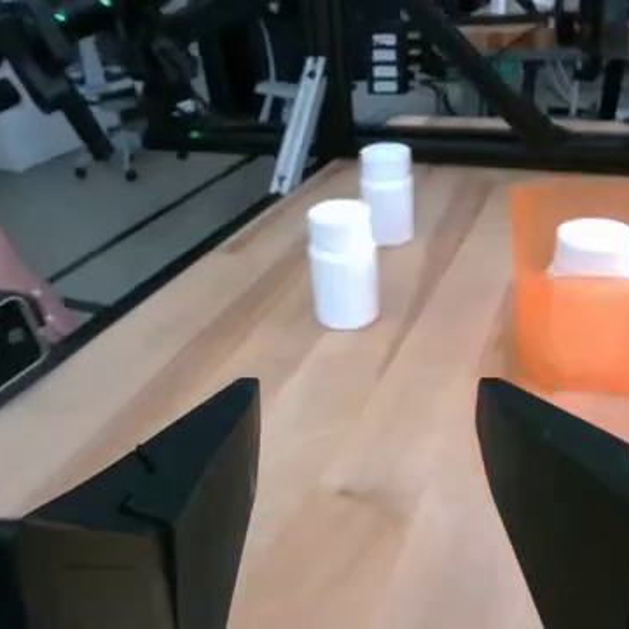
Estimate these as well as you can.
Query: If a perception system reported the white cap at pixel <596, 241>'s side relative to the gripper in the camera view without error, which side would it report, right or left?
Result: right
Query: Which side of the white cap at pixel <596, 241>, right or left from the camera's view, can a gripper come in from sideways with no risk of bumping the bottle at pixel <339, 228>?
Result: right
